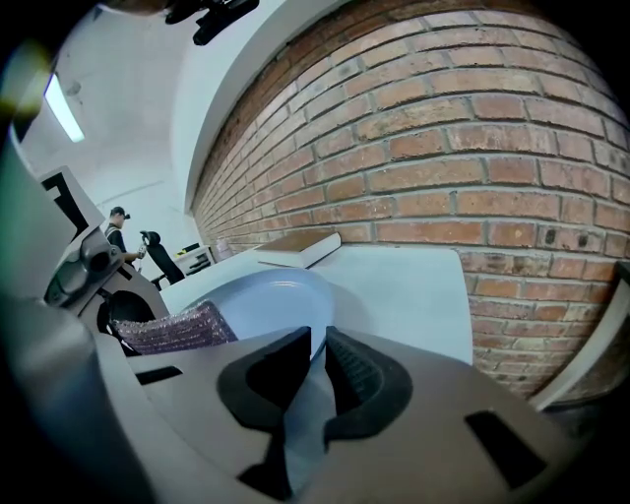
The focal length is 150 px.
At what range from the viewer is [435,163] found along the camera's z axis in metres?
0.215

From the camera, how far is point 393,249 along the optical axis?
0.323m

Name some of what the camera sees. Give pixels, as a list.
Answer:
- red brick wall [473, 147]

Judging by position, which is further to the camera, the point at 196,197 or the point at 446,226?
the point at 196,197

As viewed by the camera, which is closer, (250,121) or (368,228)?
(368,228)

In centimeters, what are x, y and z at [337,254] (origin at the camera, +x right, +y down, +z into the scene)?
(4.8, 0.6, 37.4)

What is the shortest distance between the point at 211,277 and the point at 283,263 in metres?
0.289

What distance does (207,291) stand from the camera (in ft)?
1.088

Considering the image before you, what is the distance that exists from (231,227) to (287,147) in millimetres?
796

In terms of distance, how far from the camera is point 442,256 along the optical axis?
0.774 feet

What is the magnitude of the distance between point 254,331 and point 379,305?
0.161 m

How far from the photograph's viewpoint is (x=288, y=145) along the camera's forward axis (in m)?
0.412

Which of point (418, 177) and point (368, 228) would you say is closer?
point (418, 177)

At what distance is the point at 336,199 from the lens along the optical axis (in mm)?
387

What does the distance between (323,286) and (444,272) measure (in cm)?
19.2

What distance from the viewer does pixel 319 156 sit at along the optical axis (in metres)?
0.365

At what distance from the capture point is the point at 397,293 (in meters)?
0.185

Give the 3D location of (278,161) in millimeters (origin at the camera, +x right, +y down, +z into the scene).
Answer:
(-141, -318, 468)
